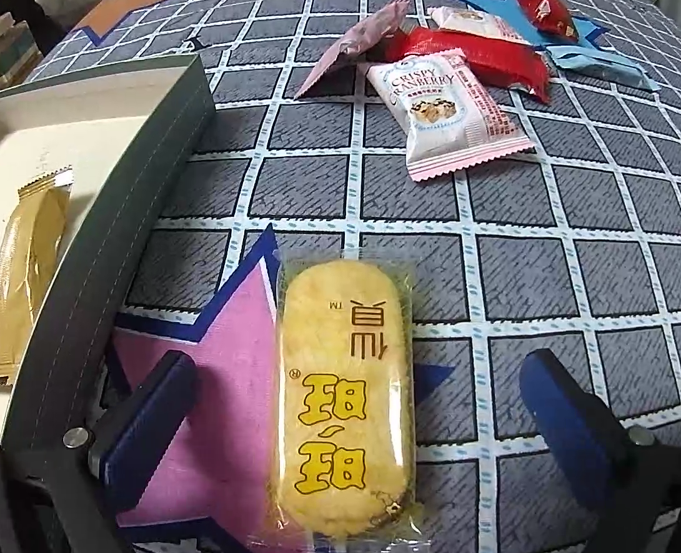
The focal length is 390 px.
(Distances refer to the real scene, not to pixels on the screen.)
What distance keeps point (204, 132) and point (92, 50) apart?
0.212 meters

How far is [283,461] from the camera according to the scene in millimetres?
88

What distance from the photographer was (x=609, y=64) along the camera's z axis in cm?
17.6

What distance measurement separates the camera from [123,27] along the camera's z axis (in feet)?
0.845

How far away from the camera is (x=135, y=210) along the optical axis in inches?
4.88

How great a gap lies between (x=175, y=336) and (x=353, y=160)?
0.316 feet

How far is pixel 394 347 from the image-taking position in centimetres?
10.2

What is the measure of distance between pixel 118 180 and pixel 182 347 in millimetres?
59

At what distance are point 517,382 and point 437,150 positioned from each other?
0.296 ft

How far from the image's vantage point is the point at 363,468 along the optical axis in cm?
8.6

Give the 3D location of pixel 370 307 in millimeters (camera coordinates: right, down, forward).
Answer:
(8, 9, 108)

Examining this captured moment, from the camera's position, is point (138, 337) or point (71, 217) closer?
point (138, 337)

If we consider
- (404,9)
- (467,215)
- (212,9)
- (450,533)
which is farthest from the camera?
(212,9)

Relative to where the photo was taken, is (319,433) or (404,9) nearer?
(319,433)

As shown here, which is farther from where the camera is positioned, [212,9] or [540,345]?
[212,9]

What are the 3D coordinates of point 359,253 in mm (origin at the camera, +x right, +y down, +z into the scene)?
(6, -8, 131)

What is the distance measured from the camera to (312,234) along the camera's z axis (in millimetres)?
135

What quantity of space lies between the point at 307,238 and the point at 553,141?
0.412ft

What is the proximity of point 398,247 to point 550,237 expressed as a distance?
0.060 meters

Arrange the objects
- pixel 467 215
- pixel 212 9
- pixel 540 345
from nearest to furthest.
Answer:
pixel 540 345 → pixel 467 215 → pixel 212 9

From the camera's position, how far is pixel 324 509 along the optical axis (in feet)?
0.269

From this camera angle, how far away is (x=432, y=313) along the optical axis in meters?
0.119

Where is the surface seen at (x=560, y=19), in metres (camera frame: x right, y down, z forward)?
(0.159, -0.183, 0.197)
